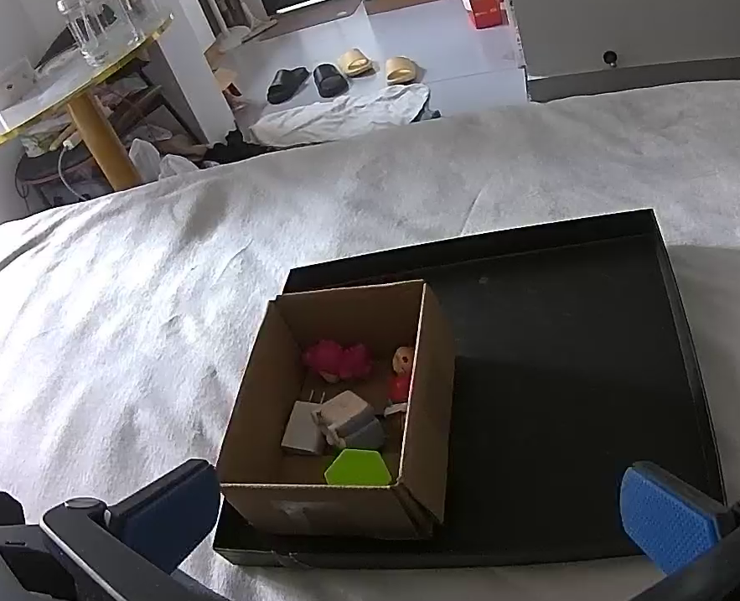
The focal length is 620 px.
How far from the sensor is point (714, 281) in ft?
1.841

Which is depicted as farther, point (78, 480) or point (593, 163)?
point (593, 163)

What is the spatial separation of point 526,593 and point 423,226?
49.0 cm

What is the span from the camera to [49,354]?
0.888 metres

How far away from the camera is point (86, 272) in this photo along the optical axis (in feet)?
3.382

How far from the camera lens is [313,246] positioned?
0.841 m

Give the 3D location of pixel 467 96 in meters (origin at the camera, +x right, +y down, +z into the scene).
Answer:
(0.327, -0.704, 2.053)

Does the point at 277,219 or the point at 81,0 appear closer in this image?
the point at 277,219

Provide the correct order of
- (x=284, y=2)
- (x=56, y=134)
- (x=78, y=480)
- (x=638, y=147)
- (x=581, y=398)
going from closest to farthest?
(x=581, y=398) < (x=78, y=480) < (x=638, y=147) < (x=56, y=134) < (x=284, y=2)

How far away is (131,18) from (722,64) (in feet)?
5.428

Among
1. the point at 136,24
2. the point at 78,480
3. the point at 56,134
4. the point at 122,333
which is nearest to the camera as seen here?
the point at 78,480

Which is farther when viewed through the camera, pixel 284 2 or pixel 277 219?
pixel 284 2

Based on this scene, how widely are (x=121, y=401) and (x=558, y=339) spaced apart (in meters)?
0.527

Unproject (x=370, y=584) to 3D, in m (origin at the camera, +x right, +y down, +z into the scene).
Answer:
(-0.003, 0.229, 0.467)

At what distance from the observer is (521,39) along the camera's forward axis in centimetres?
175.9

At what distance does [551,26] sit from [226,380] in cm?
153.7

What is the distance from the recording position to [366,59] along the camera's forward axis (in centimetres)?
239.4

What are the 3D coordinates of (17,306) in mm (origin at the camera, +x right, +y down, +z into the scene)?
(-664, 7, 1038)

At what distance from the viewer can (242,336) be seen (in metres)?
0.743

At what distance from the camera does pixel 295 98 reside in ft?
7.933

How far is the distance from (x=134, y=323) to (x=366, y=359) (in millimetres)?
430

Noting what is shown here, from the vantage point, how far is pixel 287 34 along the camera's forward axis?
3169 millimetres

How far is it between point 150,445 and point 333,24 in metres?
2.878
